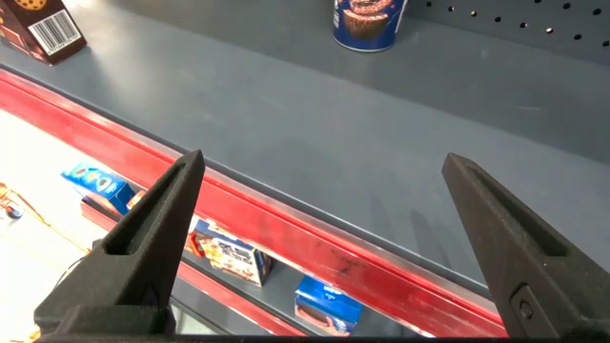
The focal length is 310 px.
The estimated depth of the point at (385,29) from the camera is 31.8 cm.
Between the point at (141,283) and the point at (98,28), the one more in the foreground is the point at (141,283).
The depth of the point at (169,224) is 9.0 cm.
Along the optical axis, the point at (173,222) lies beyond the point at (557,276) by 2.3 cm.
From the lens, the point at (388,291) is about 20.8 cm away.
